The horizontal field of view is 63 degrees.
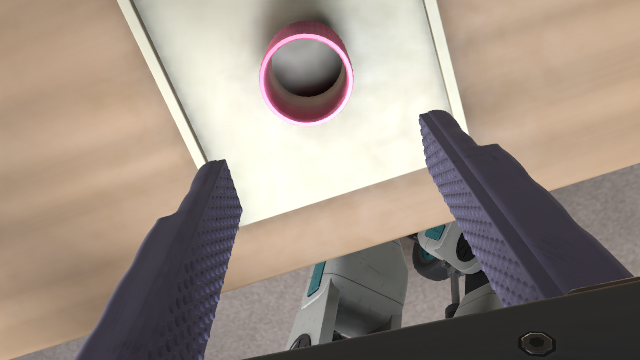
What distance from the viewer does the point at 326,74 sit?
1.225 feet

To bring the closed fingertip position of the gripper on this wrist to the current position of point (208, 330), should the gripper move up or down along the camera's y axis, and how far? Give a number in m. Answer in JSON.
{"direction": "down", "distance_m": 0.048}

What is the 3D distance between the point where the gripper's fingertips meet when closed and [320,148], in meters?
0.189

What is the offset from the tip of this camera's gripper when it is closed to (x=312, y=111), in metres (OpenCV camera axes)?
(-0.008, -0.039, 0.135)

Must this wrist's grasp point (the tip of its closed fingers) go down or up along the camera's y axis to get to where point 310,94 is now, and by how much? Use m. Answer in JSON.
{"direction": "up", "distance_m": 0.056}

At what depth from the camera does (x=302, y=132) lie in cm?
39.1

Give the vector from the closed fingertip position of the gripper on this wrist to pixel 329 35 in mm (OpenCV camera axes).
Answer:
(3, -82, 111)

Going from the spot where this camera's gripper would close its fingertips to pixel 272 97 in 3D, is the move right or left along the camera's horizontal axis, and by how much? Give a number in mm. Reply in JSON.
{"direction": "left", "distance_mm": 33}

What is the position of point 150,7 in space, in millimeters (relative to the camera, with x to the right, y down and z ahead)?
(-115, -117, 353)

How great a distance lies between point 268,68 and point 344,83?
0.166 ft

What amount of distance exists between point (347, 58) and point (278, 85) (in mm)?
74

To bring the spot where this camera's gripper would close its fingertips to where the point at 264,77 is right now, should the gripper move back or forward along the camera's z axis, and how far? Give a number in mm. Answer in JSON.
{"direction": "forward", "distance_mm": 105}

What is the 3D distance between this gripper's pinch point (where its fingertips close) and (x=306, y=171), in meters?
0.196

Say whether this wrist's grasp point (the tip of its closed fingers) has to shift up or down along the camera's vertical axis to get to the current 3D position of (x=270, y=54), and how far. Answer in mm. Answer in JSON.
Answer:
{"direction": "up", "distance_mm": 67}

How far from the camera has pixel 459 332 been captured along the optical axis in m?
0.074

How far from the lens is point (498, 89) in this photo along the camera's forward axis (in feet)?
1.277

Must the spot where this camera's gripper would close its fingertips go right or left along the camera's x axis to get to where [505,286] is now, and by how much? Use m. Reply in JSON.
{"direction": "right", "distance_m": 0.040}

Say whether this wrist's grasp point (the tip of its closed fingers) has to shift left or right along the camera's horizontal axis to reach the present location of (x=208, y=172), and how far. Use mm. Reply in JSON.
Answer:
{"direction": "left", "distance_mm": 44}

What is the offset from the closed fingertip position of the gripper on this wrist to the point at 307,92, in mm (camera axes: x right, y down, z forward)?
(-12, -57, 170)

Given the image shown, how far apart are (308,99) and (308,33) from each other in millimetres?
75
